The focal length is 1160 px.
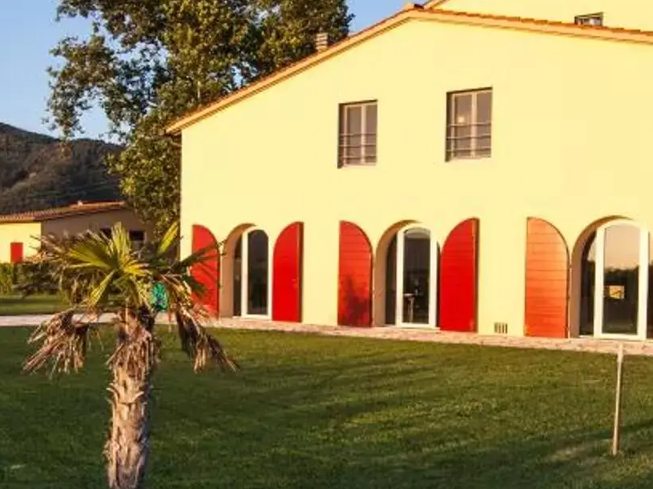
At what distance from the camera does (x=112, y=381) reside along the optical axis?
7.70 m

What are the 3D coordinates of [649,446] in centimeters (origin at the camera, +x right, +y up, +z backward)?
(303, -186, -1090)

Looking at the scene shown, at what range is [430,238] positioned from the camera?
928 inches

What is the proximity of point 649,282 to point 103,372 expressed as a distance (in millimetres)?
9936

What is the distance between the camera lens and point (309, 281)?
25520mm

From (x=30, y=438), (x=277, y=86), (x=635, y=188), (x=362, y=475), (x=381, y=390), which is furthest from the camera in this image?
(x=277, y=86)

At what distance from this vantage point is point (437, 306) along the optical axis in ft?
76.0

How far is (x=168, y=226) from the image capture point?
26.0 feet

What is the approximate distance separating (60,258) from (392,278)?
55.1ft

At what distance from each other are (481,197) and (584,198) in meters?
2.20

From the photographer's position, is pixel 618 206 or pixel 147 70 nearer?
pixel 618 206

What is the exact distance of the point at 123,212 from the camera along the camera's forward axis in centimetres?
4484

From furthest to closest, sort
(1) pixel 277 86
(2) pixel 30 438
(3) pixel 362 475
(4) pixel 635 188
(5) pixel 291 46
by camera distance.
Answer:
(5) pixel 291 46 → (1) pixel 277 86 → (4) pixel 635 188 → (2) pixel 30 438 → (3) pixel 362 475

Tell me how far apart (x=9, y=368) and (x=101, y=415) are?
16.8ft

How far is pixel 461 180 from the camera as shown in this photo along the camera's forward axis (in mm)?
22771

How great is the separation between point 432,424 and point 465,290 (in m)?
10.8

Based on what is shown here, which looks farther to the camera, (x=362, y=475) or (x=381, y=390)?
(x=381, y=390)

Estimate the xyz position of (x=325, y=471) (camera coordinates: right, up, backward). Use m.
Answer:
(0.02, -1.83, -9.79)

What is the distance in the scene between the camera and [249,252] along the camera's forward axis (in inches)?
1063

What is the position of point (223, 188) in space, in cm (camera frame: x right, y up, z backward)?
(-232, 136, -2706)

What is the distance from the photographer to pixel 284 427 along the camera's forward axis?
11.9 m

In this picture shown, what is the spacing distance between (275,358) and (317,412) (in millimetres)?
5552

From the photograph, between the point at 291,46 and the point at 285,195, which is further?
the point at 291,46
